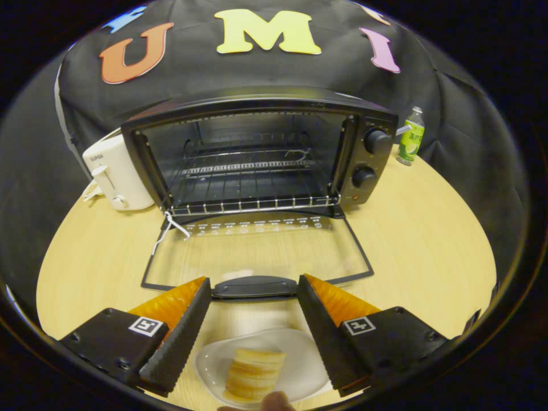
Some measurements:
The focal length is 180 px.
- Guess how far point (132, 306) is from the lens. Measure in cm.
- 14.5 cm.
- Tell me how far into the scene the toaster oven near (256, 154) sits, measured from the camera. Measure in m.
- 0.342 m.
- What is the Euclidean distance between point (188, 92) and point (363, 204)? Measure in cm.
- 61.3 cm.
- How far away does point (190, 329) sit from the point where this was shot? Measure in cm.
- 7.6 cm.
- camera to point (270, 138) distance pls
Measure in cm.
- 39.1 cm.
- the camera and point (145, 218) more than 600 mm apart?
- No.
